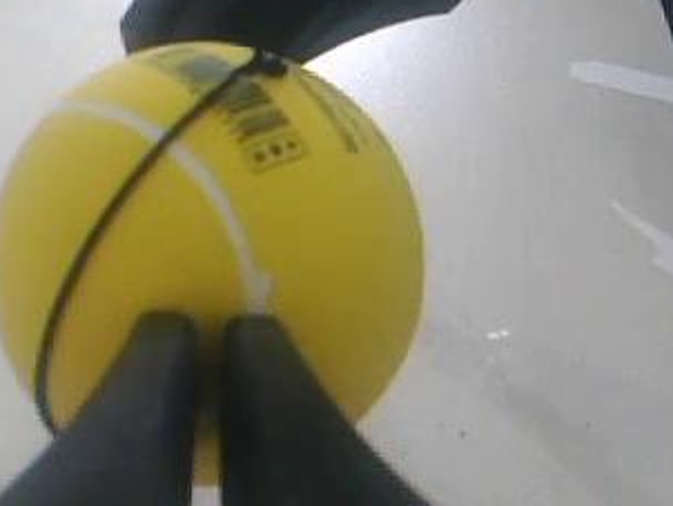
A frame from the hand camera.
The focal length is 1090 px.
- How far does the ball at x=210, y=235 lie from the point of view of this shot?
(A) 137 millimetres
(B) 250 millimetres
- (A)
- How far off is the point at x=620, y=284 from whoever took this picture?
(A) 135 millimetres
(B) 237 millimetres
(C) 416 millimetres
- (C)
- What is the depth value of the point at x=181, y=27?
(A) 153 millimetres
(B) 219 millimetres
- (B)
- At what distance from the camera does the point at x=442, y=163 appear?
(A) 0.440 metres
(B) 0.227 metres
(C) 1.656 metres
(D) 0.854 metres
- (A)
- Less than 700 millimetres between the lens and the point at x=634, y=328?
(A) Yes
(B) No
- (A)
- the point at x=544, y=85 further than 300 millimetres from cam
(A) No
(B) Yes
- (B)
